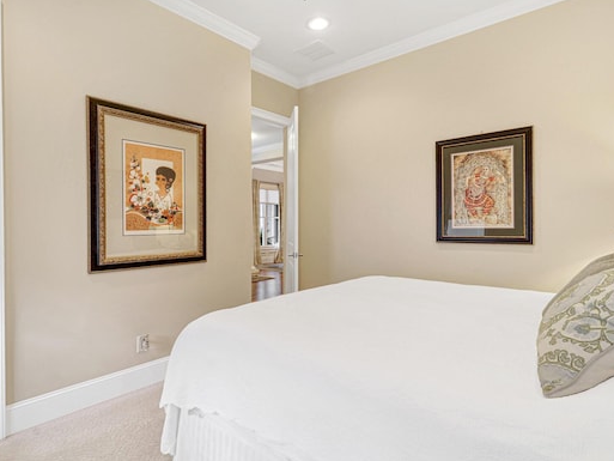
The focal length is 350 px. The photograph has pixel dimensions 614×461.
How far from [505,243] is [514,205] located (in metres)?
0.31

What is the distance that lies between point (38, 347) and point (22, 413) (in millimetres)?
357

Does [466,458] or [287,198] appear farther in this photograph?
[287,198]

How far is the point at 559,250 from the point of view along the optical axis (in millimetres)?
2727

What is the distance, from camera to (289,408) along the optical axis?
1.09 meters

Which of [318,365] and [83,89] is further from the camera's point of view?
[83,89]

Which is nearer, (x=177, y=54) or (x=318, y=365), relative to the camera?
(x=318, y=365)

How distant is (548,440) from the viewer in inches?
29.9

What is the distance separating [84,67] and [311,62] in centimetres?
227

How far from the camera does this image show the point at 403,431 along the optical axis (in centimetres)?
88

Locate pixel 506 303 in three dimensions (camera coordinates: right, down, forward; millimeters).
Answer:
(1018, 375, 1894)

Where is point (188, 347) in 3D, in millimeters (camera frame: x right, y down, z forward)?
(-499, 491, 1451)

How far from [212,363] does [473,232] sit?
8.29ft

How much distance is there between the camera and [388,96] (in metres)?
3.54

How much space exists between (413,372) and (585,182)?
242 cm

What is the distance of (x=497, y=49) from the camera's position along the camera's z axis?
2.97m

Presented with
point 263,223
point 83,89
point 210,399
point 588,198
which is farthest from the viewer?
point 263,223

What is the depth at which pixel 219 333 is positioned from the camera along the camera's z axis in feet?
4.56

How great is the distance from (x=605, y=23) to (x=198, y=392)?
3.41 metres

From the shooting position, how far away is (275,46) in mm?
3383

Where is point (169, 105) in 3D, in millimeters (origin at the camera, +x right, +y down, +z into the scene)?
(-1047, -942, 2625)

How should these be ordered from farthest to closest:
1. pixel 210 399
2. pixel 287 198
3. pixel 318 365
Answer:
pixel 287 198 → pixel 210 399 → pixel 318 365

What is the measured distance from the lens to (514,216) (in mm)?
2903
